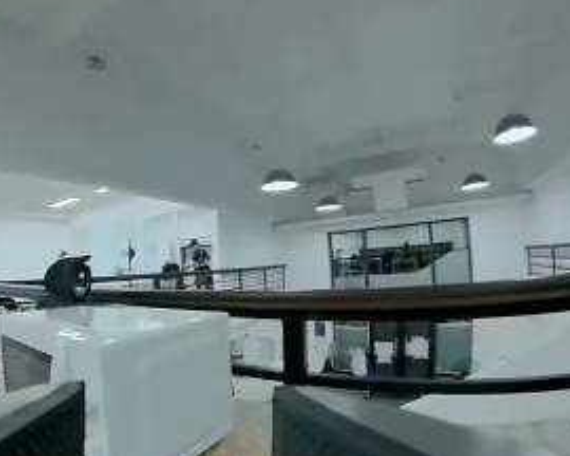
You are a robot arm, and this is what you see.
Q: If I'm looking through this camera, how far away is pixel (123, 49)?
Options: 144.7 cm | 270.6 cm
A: 270.6 cm
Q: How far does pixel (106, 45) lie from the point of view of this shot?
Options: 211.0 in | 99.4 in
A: 99.4 in
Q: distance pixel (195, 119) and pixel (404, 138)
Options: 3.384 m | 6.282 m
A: 3.384 m
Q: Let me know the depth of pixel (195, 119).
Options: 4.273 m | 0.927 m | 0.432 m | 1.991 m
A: 4.273 m
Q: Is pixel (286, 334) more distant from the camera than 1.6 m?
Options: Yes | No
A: No
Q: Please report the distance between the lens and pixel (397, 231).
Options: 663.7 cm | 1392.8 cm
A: 663.7 cm
